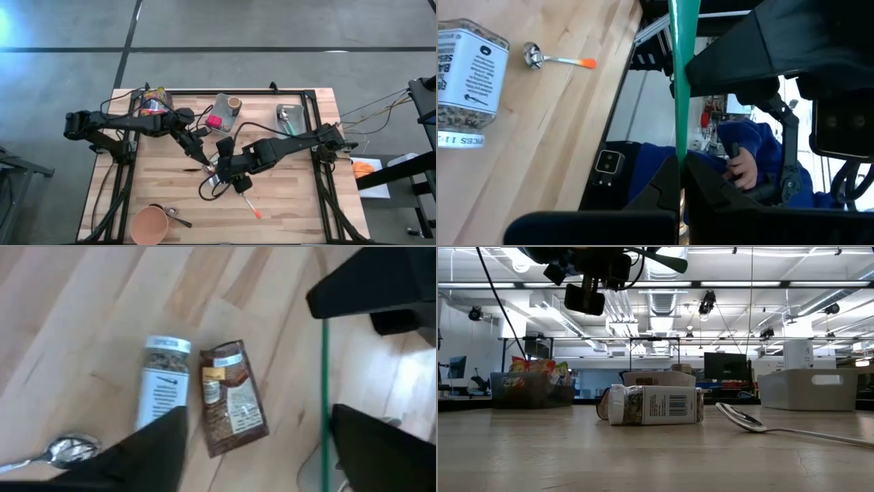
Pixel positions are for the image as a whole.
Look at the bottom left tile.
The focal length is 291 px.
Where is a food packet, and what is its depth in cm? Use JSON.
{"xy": [232, 409], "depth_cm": 33.6}
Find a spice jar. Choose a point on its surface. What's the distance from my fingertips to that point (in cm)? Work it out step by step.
Where the fingertips would meet: pixel (266, 420), depth ≈ 10.9 cm
Spice jar: pixel (162, 382), depth ≈ 26.9 cm
Ahead = object depth − fingertip depth = 26.9 − 10.9 = 16.0 cm
Right of the fingertips ≈ -8.1 cm
Down from the fingertips ≈ -0.8 cm
Distance = √(ahead² + right² + down²) = √(16.0² + (-8.1)² + (-0.8)²) = 18.0 cm
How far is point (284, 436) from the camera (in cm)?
36.9
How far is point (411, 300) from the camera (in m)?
0.10
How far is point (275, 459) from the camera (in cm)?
36.3
